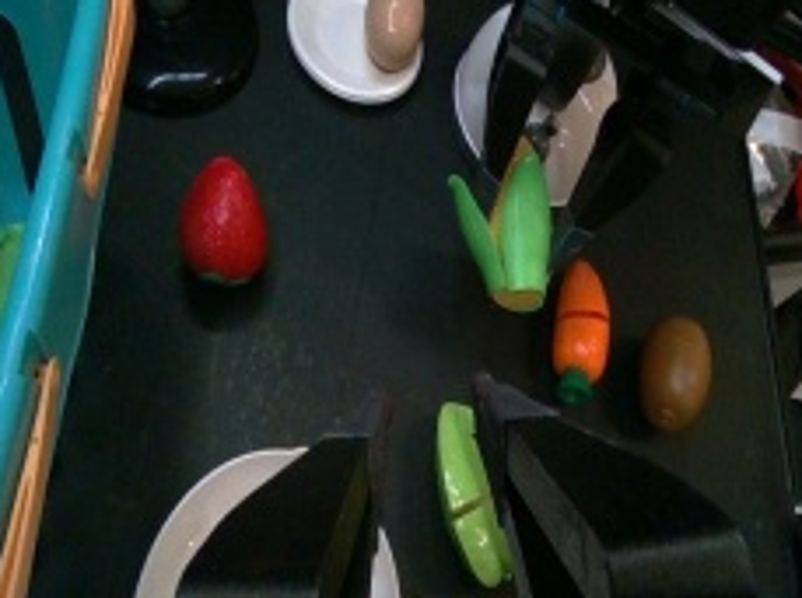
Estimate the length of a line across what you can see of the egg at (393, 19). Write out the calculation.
Physical size ≈ 4.2 cm
Opposite edges: (365, 19), (422, 19)
Apparent size = 422 - 365 = 57 px
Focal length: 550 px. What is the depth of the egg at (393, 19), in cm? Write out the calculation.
Depth = focal length * physical size / apparent size = 550 * 4.2 / 57 = 40.5 cm
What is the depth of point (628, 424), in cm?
38.7
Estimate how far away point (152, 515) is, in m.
0.281
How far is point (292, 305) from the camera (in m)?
0.343
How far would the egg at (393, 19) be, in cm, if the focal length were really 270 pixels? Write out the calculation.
Depth = focal length * physical size / apparent size = 270 * 4.2 / 57 = 19.9 cm
